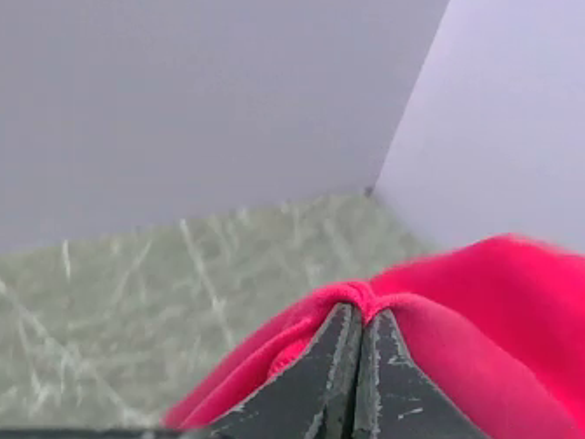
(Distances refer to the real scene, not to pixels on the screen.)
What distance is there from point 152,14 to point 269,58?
16.5 cm

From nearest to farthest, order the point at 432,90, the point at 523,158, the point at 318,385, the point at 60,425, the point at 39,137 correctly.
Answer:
the point at 318,385 < the point at 60,425 < the point at 39,137 < the point at 523,158 < the point at 432,90

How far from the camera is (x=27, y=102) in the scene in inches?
27.68

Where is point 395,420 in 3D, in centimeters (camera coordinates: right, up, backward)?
(1.3, -2.5, -8.2)

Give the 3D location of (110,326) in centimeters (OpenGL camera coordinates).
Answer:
(-18.4, -11.0, -73.4)

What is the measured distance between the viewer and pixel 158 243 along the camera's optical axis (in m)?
0.86

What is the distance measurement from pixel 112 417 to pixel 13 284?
0.639 ft

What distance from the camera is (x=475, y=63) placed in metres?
0.94

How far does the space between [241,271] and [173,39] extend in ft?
0.93

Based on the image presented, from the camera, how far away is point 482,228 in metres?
0.97

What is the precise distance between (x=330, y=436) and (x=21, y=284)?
72.8cm

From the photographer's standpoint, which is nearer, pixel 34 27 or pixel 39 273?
pixel 34 27

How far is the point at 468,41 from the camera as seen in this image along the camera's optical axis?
3.101 feet

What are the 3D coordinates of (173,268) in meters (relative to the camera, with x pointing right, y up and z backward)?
(-0.137, -0.058, -0.833)

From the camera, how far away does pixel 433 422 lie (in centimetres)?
8.1

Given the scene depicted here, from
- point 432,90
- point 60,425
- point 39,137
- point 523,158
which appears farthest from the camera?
point 432,90

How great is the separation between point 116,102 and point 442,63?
1.553 ft

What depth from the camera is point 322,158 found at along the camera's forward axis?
3.321 ft

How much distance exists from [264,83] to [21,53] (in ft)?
0.94

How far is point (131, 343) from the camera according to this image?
0.72 metres

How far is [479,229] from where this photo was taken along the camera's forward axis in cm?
97.8

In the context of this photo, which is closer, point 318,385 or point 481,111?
point 318,385

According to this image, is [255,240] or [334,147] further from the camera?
[334,147]
